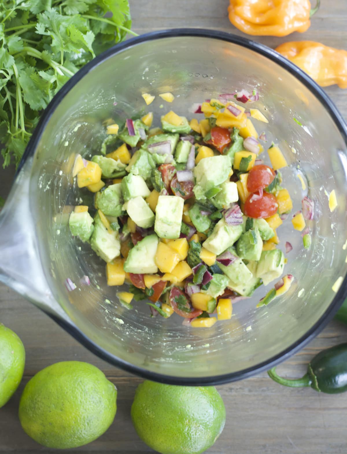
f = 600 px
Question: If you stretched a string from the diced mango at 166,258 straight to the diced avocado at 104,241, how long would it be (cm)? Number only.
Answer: 3.9

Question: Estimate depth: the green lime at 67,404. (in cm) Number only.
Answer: 37.0

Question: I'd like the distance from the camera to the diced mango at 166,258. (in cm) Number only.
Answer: 36.0

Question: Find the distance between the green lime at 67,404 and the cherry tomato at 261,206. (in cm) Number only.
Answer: 17.0

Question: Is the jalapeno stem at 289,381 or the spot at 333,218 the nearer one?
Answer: spot at 333,218

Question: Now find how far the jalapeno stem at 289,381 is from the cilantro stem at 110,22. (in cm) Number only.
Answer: 26.1

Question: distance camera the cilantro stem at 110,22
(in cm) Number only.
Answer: 37.3

